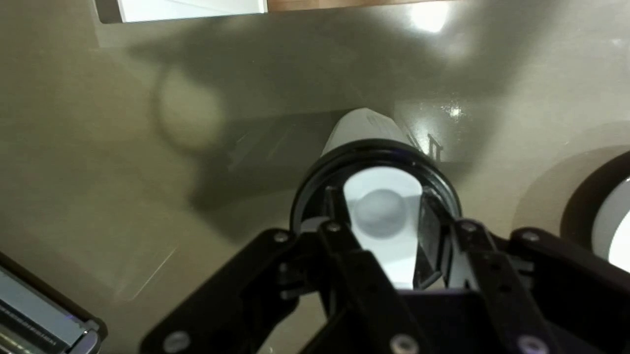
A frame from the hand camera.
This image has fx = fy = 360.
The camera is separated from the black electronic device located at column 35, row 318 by 44 cm.
